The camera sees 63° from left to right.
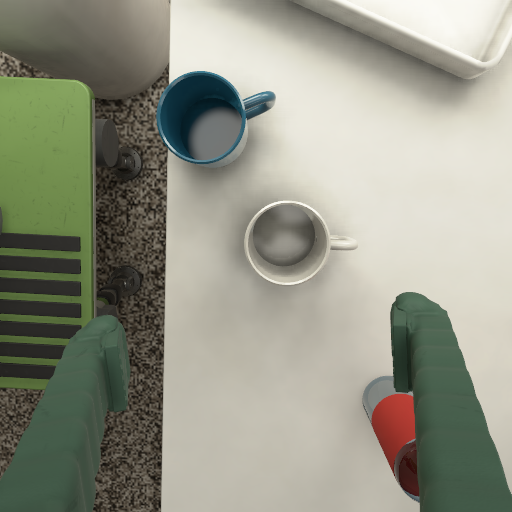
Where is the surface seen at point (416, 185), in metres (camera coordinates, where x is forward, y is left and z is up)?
(0.514, -0.198, 0.087)

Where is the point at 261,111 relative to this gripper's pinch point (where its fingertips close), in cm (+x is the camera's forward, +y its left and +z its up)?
(24.8, -0.5, 21.1)

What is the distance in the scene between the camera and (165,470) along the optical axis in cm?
57.9

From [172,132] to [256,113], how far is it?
0.099 meters

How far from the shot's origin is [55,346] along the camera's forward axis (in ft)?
2.589

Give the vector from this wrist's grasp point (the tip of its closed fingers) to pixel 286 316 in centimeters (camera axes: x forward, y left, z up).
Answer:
(31.3, -3.9, -3.3)

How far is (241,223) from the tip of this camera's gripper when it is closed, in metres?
0.310

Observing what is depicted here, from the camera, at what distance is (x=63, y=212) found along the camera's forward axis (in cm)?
75.5

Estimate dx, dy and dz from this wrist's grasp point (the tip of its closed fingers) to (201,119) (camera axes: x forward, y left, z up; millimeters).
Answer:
(273, 67, 211)

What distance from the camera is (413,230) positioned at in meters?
0.522

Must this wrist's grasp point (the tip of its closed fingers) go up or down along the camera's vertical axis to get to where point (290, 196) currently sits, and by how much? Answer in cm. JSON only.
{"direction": "up", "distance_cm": 12.0}

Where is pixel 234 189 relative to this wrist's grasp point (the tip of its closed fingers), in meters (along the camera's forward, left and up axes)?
(0.291, 0.028, 0.129)

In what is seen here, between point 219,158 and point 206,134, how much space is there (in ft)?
0.329

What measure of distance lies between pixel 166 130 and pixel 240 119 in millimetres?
104

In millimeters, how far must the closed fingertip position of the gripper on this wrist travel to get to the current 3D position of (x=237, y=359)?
337

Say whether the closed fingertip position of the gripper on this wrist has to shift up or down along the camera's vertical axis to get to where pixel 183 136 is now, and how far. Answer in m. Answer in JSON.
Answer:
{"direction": "up", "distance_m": 0.191}

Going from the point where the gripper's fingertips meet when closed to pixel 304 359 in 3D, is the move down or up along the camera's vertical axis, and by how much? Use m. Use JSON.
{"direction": "down", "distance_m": 0.091}

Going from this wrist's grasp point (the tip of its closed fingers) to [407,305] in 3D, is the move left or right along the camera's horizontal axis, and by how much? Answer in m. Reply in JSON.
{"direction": "right", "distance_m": 0.074}

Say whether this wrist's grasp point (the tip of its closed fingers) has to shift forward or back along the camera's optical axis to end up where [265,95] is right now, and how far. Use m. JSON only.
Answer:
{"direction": "forward", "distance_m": 0.194}

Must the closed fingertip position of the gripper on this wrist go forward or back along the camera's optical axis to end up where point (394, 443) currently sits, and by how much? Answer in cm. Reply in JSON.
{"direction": "forward", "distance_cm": 19.6}
